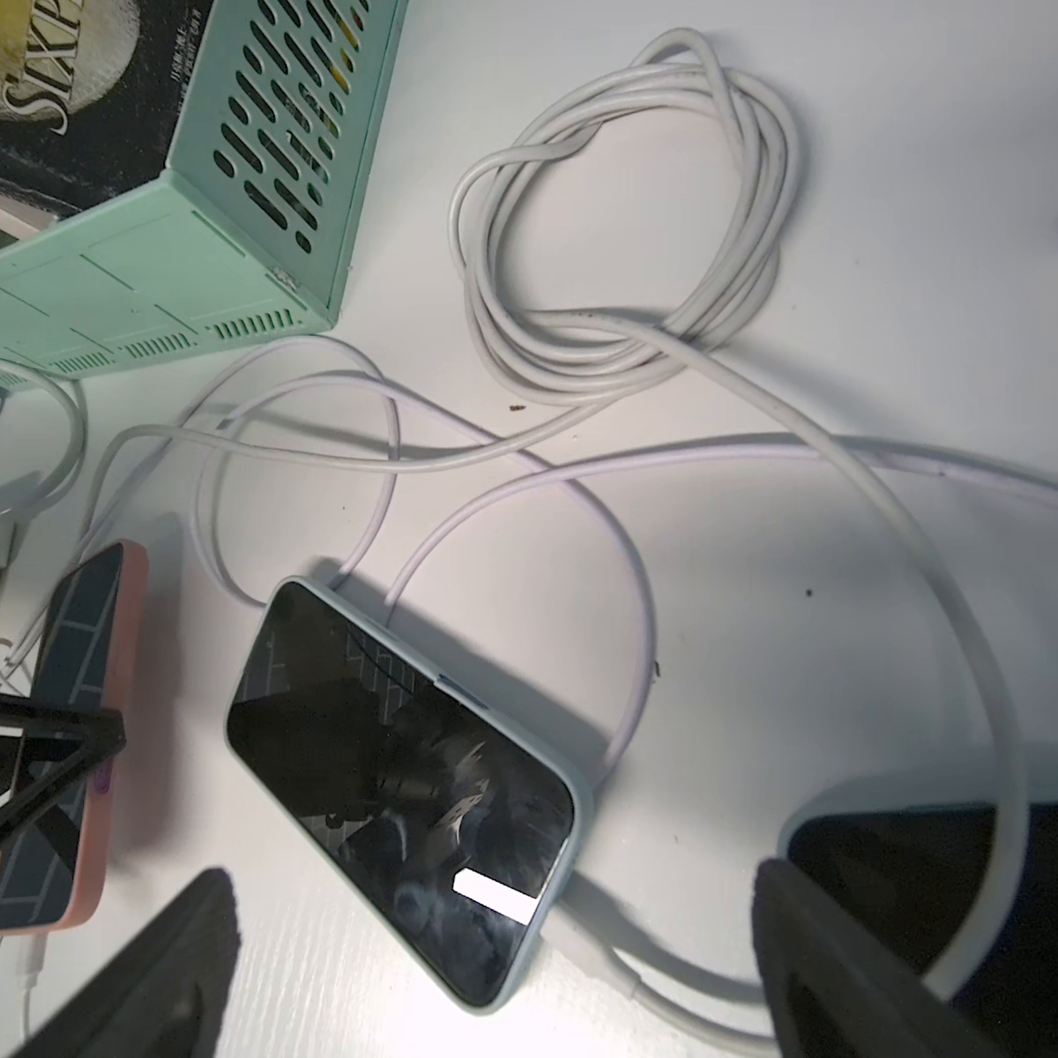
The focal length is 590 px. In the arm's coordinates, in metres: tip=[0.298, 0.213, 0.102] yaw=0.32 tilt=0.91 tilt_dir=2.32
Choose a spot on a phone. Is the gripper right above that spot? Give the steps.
Phone: pixel (443, 809)
Going straight down, the gripper lands at: (632, 837)
Offset right in the picture ≈ -0.055 m
Offset up in the picture ≈ 0.006 m
Picture right, in the arm's axes = (cos(yaw), sin(yaw)) = (cos(0.32), sin(0.32)) = (0.949, 0.315)
Picture up, in the arm's axes = (-sin(yaw), cos(yaw)) = (-0.315, 0.949)
Move = offset right × picture right + offset up × picture up = -0.055 × (0.949, 0.315) + 0.006 × (-0.315, 0.949) = (-0.054, -0.012) m
Target = tip + move = (0.298, 0.213) + (-0.054, -0.012) = (0.244, 0.201) m
Length of the move = √((-0.054)² + (-0.012)²) = 0.055 m
Lined up (within 0.02 m)? 0.055 ≥ 0.02, so no
